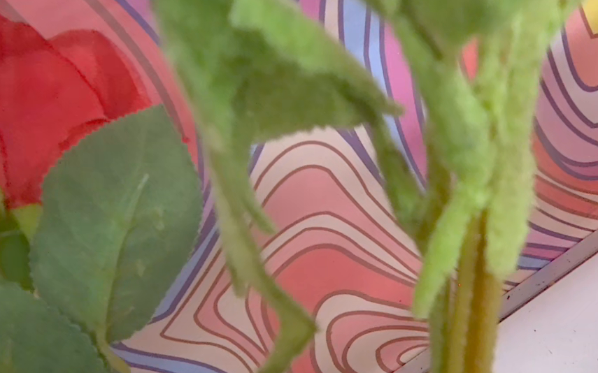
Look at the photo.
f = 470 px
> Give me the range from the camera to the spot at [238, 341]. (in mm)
391 mm.
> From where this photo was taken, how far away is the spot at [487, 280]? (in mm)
65 mm.
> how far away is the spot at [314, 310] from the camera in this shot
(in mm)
395 mm.
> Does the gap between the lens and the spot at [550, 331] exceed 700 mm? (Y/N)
N.
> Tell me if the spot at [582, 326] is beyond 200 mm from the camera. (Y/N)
Y.
